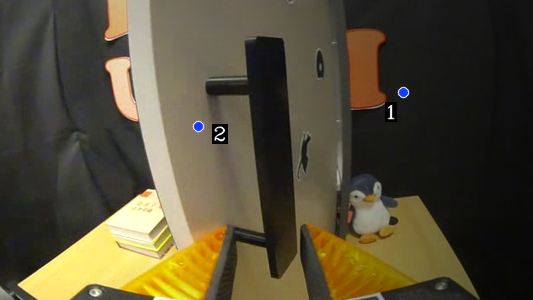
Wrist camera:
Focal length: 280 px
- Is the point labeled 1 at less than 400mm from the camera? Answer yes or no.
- No.
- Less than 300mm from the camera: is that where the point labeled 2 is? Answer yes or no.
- Yes.
